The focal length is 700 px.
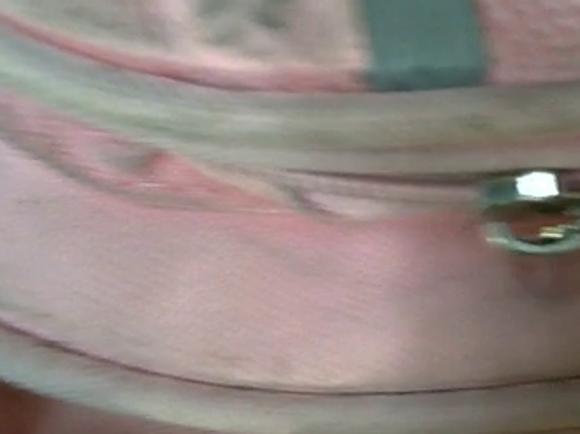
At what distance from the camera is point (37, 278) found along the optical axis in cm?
8.5

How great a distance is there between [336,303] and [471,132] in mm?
26

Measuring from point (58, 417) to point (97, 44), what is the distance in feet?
0.207

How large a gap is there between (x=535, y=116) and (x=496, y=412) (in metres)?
0.032

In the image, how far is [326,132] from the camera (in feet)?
0.206

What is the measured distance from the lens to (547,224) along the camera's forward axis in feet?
0.216

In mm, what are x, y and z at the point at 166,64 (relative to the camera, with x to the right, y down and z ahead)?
(-11, -14, 66)

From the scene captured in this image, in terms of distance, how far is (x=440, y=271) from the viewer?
74 millimetres

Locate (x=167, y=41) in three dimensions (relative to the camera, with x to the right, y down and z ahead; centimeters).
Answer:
(-1.1, -1.6, 6.6)

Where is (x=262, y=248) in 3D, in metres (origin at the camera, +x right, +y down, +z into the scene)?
(-0.003, 0.004, 0.079)

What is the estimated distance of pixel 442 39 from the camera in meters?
0.061

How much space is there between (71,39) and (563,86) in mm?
45

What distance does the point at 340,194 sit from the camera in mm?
69

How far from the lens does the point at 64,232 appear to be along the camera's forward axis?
0.276 ft

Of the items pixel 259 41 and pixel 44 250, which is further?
pixel 44 250

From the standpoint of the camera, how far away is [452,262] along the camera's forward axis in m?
0.074

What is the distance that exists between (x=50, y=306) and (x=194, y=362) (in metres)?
0.019

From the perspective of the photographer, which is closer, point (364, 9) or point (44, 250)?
point (364, 9)

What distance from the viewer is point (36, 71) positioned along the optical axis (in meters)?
0.068

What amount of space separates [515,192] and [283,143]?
2.2cm
